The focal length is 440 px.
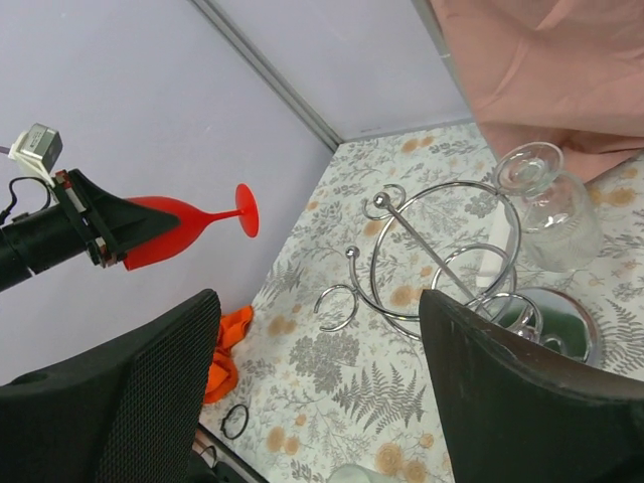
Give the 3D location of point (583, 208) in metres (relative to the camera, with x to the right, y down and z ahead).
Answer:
(0.217, -0.027, 0.359)

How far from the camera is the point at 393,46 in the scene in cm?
76.8

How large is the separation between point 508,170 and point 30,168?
46.8 cm

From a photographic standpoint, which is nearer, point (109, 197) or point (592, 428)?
point (592, 428)

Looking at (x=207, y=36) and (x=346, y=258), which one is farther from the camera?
(x=207, y=36)

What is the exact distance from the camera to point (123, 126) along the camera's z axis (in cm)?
80.6

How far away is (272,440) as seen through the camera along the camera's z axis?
0.690m

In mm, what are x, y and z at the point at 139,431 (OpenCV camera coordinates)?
(-36, 38, 85)

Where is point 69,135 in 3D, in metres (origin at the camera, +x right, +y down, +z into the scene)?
(-0.438, -0.184, 0.752)

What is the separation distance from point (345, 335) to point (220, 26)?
2.216 feet

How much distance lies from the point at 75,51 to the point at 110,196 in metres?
0.445

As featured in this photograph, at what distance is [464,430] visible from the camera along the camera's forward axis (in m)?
0.104

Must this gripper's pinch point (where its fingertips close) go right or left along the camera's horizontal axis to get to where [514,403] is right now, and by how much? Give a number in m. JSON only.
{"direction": "right", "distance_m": 0.035}

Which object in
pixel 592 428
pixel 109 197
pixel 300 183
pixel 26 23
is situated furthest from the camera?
pixel 300 183

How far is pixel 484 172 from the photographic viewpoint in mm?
718

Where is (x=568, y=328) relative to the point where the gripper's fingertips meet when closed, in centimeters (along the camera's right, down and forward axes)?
(27.3, 7.6, 32.8)

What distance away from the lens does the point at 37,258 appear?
16.75 inches

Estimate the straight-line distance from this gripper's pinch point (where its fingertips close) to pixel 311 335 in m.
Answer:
0.633

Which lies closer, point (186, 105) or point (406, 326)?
point (406, 326)

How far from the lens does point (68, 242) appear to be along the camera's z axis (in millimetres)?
438

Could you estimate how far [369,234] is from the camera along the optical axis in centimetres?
81.8

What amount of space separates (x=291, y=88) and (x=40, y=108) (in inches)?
20.00

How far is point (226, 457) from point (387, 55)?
29.96 inches

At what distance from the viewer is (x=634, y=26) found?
1.302ft

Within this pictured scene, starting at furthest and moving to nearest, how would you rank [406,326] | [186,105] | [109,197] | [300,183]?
1. [300,183]
2. [186,105]
3. [406,326]
4. [109,197]

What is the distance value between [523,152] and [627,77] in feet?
0.598

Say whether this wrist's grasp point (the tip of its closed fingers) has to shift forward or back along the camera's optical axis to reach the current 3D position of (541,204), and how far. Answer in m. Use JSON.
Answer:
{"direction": "forward", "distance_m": 0.213}
